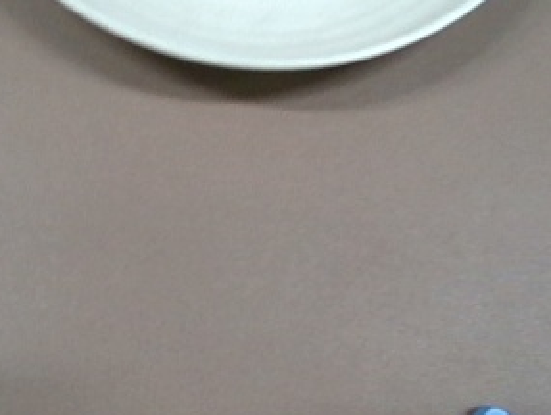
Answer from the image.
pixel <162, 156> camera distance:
232 mm
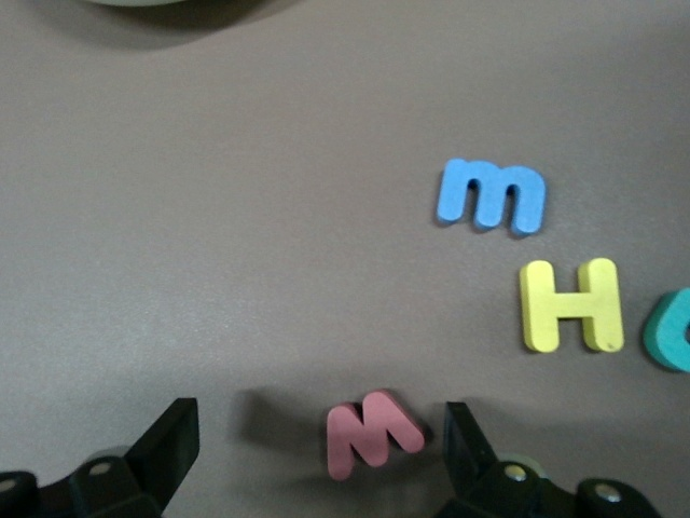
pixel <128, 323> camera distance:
175 mm
